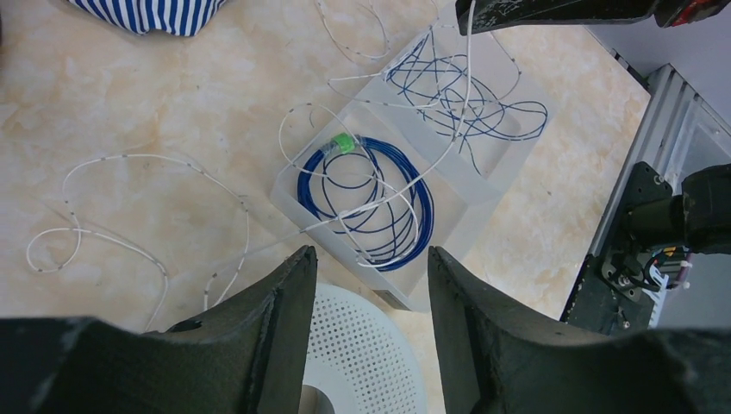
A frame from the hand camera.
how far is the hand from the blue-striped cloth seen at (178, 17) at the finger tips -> 12.3 inches.
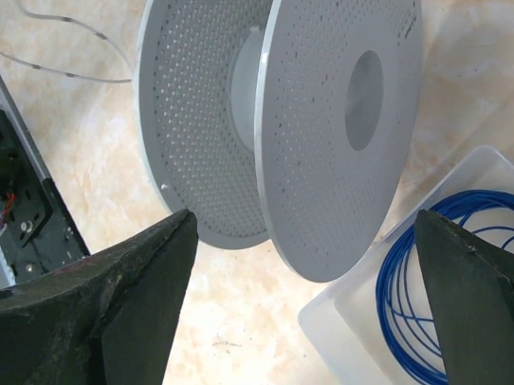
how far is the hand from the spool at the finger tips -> 2.0 inches.
